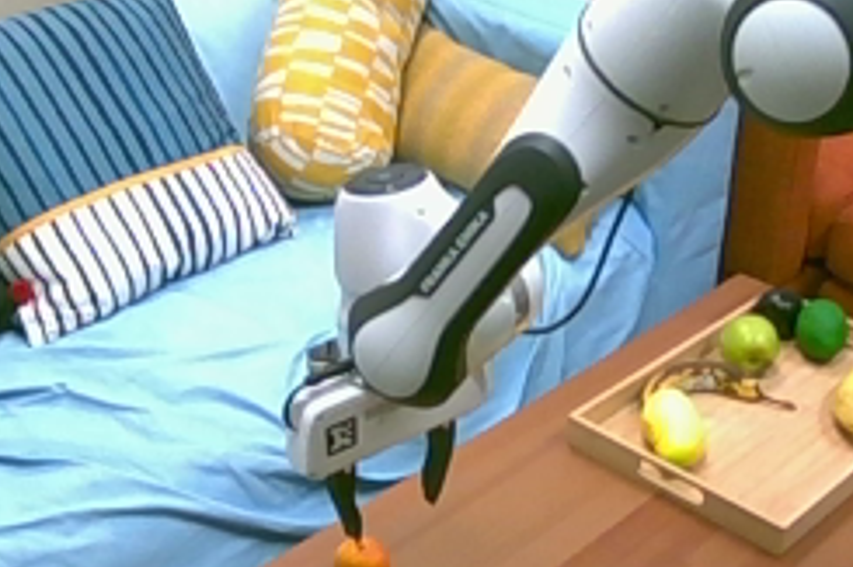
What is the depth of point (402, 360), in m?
1.018
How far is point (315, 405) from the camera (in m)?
1.160
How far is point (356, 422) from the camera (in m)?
1.197
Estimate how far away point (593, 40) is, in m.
0.894
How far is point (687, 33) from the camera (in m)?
0.855
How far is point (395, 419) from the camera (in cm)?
122.3
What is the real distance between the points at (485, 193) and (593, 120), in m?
0.088
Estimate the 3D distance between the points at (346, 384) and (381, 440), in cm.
6.8
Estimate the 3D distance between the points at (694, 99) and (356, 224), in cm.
31.7
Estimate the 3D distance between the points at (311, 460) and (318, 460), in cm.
0.8
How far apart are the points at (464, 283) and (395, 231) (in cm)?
14.0
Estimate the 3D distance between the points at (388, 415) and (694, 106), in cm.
43.7
